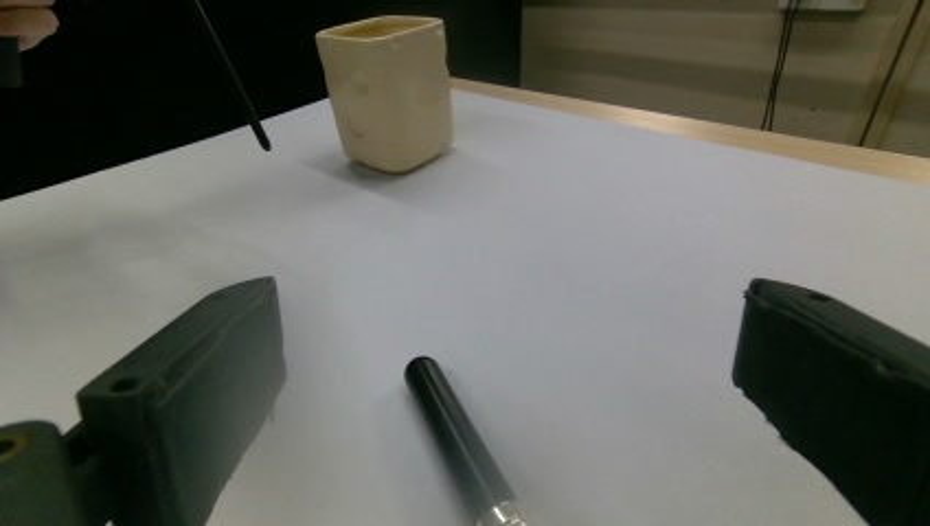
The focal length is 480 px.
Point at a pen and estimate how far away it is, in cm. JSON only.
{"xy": [485, 492], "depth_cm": 15.7}
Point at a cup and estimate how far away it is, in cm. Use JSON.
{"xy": [382, 53], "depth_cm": 34.1}
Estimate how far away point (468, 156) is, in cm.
41.8
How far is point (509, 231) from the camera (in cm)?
31.5
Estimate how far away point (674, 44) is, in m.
1.364
